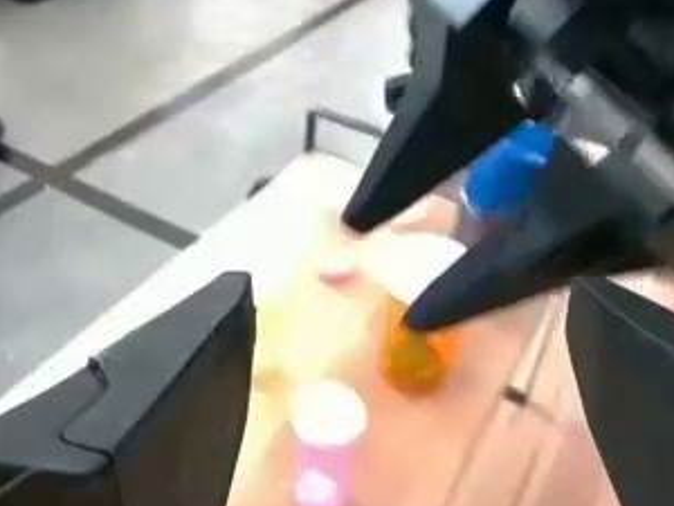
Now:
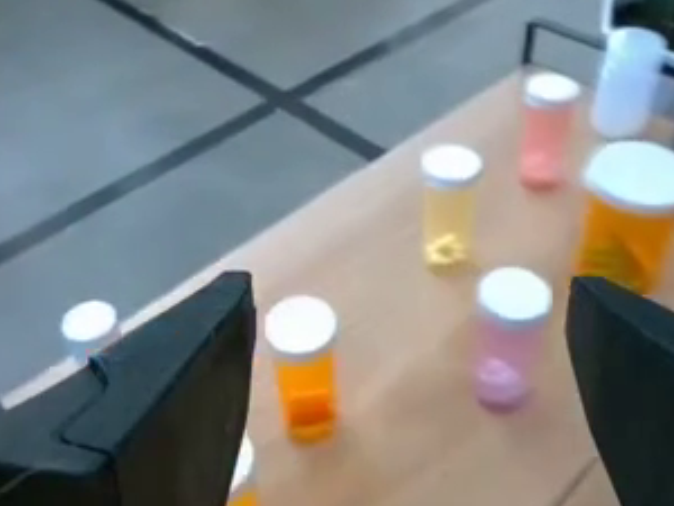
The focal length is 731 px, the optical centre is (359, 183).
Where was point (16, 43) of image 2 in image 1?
out of view
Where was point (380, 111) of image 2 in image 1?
[162, 183]
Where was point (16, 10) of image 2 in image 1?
out of view
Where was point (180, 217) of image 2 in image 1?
out of view
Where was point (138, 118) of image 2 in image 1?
out of view
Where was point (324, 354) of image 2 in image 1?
out of view
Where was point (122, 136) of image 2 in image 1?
out of view
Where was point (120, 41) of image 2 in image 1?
out of view
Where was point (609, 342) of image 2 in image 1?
on the gripper
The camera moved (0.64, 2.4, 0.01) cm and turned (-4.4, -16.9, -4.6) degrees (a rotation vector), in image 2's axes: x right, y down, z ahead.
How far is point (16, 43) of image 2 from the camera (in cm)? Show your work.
Same point in image 1: out of view, so can't triangulate
Depth ~ 269.2 cm
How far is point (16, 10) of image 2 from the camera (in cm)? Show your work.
Same point in image 1: out of view, so can't triangulate
Depth ~ 291.2 cm
